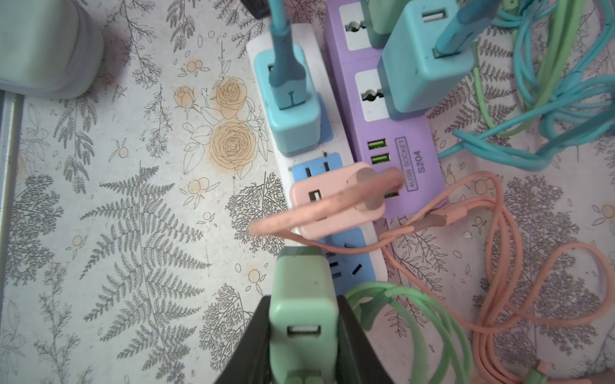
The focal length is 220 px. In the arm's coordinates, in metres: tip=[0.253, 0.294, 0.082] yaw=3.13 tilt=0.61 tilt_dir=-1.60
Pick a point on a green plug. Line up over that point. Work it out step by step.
Green plug: at (303, 332)
Spot straight below the gripper: (301, 309)
Error right in the picture ≈ 0.001 m
Error up in the picture ≈ -0.001 m
Picture right, in the arm's axes = (cos(yaw), sin(yaw)) = (cos(3.13), sin(3.13)) = (-1.000, 0.012)
Picture up, in the arm's axes = (-sin(yaw), cos(yaw)) = (-0.012, -1.000)
Move = error right × picture right + error up × picture up = 0.001 × (-1.000, 0.012) + (-0.001) × (-0.012, -1.000) = (-0.001, 0.001) m
Target = tip + move = (0.253, 0.294) + (-0.001, 0.001) = (0.252, 0.295) m
Length of the move = √((-0.001)² + 0.001²) = 0.001 m
Lined up before the move (within 0.02 m)? 0.001 < 0.02, so yes
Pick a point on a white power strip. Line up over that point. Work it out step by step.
White power strip: at (283, 162)
Spot straight below the gripper: (301, 309)
Error right in the picture ≈ -0.011 m
Error up in the picture ≈ 0.072 m
Picture right, in the arm's axes = (cos(yaw), sin(yaw)) = (cos(3.13), sin(3.13)) = (-1.000, 0.012)
Picture up, in the arm's axes = (-sin(yaw), cos(yaw)) = (-0.012, -1.000)
Move = error right × picture right + error up × picture up = -0.011 × (-1.000, 0.012) + 0.072 × (-0.012, -1.000) = (0.010, -0.072) m
Target = tip + move = (0.253, 0.294) + (0.010, -0.072) = (0.263, 0.222) m
Length of the move = √(0.010² + (-0.072)²) = 0.073 m
Lined up before the move (within 0.02 m)? 0.073 ≥ 0.02, so no
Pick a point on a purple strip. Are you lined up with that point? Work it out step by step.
Purple strip: at (428, 141)
Spot straight below the gripper: (301, 309)
Error right in the picture ≈ 0.085 m
Error up in the picture ≈ 0.085 m
Picture right, in the arm's axes = (cos(yaw), sin(yaw)) = (cos(3.13), sin(3.13)) = (-1.000, 0.012)
Picture up, in the arm's axes = (-sin(yaw), cos(yaw)) = (-0.012, -1.000)
Move = error right × picture right + error up × picture up = 0.085 × (-1.000, 0.012) + 0.085 × (-0.012, -1.000) = (-0.086, -0.084) m
Target = tip + move = (0.253, 0.294) + (-0.086, -0.084) = (0.167, 0.210) m
Length of the move = √((-0.086)² + (-0.084)²) = 0.120 m
Lined up (within 0.02 m)? 0.120 ≥ 0.02, so no
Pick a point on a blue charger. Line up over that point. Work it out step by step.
Blue charger: at (292, 116)
Spot straight below the gripper: (301, 309)
Error right in the picture ≈ -0.004 m
Error up in the picture ≈ 0.081 m
Picture right, in the arm's axes = (cos(yaw), sin(yaw)) = (cos(3.13), sin(3.13)) = (-1.000, 0.012)
Picture up, in the arm's axes = (-sin(yaw), cos(yaw)) = (-0.012, -1.000)
Move = error right × picture right + error up × picture up = -0.004 × (-1.000, 0.012) + 0.081 × (-0.012, -1.000) = (0.003, -0.081) m
Target = tip + move = (0.253, 0.294) + (0.003, -0.081) = (0.256, 0.213) m
Length of the move = √(0.003² + (-0.081)²) = 0.081 m
Lined up before the move (within 0.02 m)? 0.081 ≥ 0.02, so no
